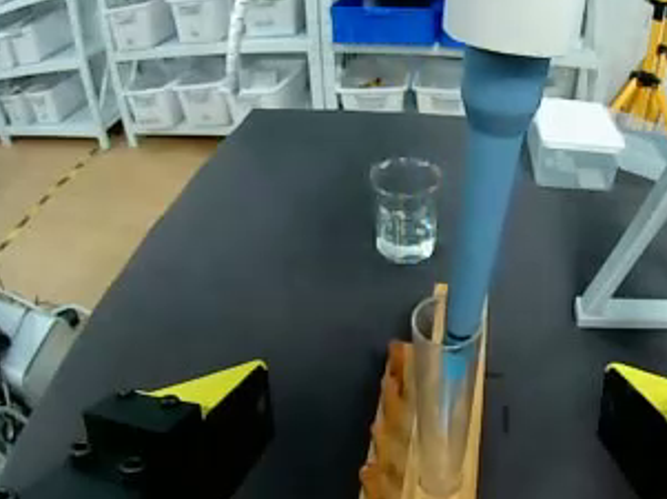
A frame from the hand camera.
Operator: What's the depth of the spot at (154, 72) in this frame? In feet, please. Answer in a sentence.
Robot: The spot at (154, 72) sits 8.0 ft from the camera.
Operator: The spot at (630, 5) is less than 8.5 ft from camera, true?
Robot: Yes.
Operator: Any idea how far the spot at (207, 169) is from the spot at (630, 5)? In feet, please. Answer in a sentence.
Robot: The spot at (207, 169) and the spot at (630, 5) sit about 7.1 ft from each other.
Operator: What depth does the camera see the spot at (138, 27) at? In feet, please. Answer in a sentence.
Robot: The camera's distance to the spot at (138, 27) comes out to 6.4 ft.
Operator: From the camera's point of view, which is nearer: the spot at (65, 311) or the spot at (202, 18)? Answer in a sentence.
Robot: Weighing the spot at (65, 311) against the spot at (202, 18) for camera distance, the nearer is the spot at (65, 311).
Operator: For this image, determine the depth of the spot at (306, 344). In feet, please. Answer in a sentence.
Robot: From the lens, the spot at (306, 344) is about 1.3 ft away.
